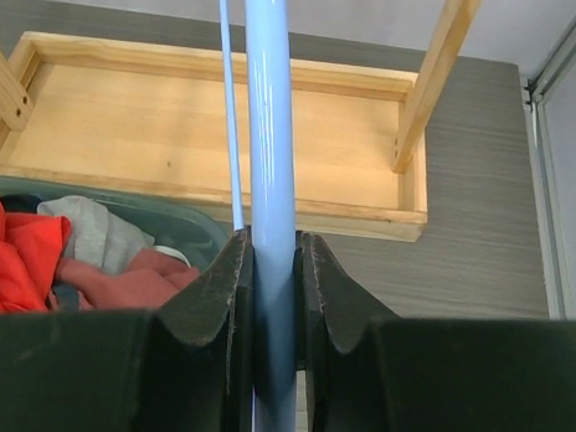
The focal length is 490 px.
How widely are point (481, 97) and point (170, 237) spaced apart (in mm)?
498

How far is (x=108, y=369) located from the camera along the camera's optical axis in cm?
3.5

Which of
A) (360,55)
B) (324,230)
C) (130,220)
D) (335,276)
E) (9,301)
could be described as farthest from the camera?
(360,55)

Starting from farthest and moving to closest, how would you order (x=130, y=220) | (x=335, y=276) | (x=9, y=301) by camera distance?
(x=130, y=220) > (x=9, y=301) > (x=335, y=276)

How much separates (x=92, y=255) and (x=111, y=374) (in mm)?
469

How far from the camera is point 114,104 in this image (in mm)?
675

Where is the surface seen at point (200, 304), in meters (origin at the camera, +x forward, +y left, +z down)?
(0.089, 0.016, 0.016)

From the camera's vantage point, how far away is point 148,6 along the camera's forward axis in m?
0.760

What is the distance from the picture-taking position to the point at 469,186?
647 millimetres

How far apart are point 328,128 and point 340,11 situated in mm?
193

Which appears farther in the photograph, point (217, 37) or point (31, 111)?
point (217, 37)

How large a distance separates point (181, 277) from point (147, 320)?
0.459 metres

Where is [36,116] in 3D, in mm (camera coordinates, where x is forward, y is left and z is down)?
(661, 347, -138)

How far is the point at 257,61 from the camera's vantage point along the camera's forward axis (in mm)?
121

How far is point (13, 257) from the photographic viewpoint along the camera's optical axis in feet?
1.285

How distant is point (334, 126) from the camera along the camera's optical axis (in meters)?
0.674

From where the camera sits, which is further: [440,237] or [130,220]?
[440,237]

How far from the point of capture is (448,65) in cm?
46.2

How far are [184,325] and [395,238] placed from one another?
546mm

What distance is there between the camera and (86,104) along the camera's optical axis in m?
0.673

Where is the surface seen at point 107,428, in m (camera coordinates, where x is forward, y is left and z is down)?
(0.035, 0.013, 0.015)

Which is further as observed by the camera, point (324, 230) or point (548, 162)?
point (548, 162)

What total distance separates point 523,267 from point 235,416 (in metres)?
0.601
